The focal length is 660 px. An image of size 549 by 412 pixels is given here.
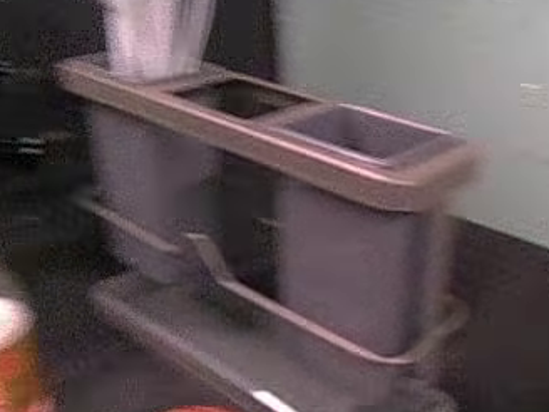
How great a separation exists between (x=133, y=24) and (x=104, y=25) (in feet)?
2.093

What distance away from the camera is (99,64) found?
390 millimetres

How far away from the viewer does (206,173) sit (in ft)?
1.267

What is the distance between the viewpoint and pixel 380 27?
2.956ft

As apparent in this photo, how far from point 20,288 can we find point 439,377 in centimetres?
28.8

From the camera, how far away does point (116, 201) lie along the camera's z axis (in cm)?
40.5

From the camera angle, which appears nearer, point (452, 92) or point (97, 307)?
point (97, 307)

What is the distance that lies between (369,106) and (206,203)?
610 mm

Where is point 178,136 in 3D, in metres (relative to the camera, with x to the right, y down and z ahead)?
(-0.050, -0.037, 0.364)

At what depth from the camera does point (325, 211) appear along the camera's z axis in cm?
27.6

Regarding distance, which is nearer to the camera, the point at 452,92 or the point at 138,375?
the point at 138,375

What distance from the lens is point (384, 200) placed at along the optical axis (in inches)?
9.33

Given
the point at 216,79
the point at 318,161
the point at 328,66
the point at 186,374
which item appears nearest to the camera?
the point at 318,161

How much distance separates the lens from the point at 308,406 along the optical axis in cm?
34.6

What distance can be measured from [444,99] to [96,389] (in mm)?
637

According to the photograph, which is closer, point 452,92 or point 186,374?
point 186,374

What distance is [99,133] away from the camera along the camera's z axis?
1.287 feet

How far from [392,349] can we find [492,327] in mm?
172

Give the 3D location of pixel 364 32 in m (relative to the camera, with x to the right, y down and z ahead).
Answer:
(0.127, -0.244, 0.923)

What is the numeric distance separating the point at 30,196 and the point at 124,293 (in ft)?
0.666

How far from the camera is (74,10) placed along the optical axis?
929mm

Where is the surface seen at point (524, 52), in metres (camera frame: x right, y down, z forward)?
(0.303, -0.187, 0.772)

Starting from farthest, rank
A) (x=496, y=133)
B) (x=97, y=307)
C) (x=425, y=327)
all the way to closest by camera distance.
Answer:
(x=496, y=133) > (x=97, y=307) > (x=425, y=327)
